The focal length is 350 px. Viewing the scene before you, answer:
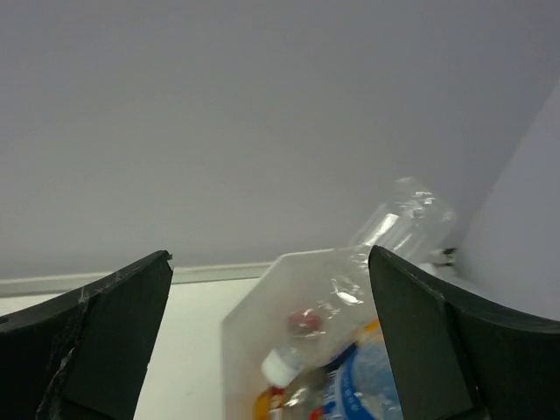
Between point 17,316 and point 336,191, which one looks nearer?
point 17,316

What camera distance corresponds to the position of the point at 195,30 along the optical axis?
360 millimetres

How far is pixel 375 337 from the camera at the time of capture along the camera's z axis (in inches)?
11.68

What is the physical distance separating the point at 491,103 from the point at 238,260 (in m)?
0.470

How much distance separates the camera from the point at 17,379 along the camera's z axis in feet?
0.209

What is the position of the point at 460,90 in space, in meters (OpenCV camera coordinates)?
(0.225, -0.153, 0.430)

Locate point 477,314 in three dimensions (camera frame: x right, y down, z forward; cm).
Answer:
(4.3, 2.3, 7.6)

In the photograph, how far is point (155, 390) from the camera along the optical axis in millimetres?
506

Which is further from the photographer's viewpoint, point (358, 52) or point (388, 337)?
point (358, 52)

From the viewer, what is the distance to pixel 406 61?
1.311ft

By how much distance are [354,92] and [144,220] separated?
37.7 cm

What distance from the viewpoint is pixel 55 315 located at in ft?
0.262

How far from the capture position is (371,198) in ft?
1.829

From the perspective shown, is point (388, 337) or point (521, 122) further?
point (521, 122)

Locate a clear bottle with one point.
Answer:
[385, 241]

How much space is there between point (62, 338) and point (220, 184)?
448 mm

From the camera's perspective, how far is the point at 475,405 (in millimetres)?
71

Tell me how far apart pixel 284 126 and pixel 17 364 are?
1.368 feet
